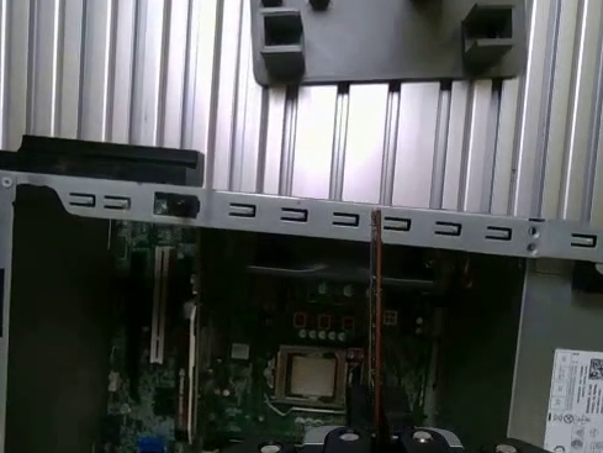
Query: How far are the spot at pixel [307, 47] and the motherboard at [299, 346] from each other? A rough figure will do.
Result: Roughly 224 mm.
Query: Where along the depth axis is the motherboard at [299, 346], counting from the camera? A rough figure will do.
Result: I'd estimate 364 mm.
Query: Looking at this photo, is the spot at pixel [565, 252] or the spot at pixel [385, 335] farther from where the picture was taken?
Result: Probably the spot at pixel [385, 335].
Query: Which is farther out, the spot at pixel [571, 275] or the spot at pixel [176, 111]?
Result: The spot at pixel [176, 111], it's more distant.
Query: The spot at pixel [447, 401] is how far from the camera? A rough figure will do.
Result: 339 mm from the camera.
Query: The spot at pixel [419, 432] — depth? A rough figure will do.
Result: That's 119 mm.
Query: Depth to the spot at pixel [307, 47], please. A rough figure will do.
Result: Estimated at 372 mm.
